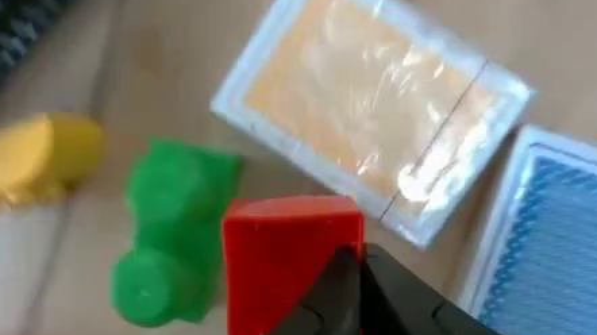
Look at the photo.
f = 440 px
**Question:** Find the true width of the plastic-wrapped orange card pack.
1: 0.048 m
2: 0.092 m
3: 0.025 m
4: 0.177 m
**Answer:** 2: 0.092 m

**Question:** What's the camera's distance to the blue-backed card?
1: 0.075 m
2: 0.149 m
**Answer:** 2: 0.149 m

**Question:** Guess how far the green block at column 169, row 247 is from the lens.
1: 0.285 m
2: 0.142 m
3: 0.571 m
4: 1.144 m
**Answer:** 2: 0.142 m

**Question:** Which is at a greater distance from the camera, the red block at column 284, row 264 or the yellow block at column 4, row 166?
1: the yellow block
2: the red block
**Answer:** 1: the yellow block

